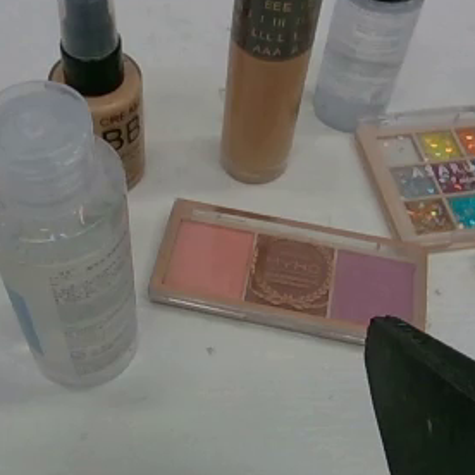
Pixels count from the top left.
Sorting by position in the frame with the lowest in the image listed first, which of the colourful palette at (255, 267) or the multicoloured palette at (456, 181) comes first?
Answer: the colourful palette
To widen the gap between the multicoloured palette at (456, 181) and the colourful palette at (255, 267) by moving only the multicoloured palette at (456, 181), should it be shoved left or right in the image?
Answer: right
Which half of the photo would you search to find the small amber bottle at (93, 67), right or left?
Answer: left
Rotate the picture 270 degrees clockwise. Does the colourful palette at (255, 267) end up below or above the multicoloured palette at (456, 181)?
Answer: below
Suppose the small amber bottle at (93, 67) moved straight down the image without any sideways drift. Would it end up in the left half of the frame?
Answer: yes
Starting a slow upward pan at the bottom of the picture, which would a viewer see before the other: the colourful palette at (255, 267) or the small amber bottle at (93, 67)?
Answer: the colourful palette
